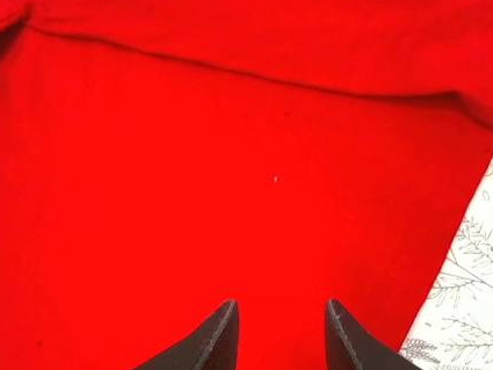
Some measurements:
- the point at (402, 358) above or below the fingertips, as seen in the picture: below
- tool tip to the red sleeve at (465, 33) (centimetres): 19.1
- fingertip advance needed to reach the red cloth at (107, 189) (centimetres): 14.4
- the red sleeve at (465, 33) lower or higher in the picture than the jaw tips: higher
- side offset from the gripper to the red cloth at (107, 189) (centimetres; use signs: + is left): +11.7
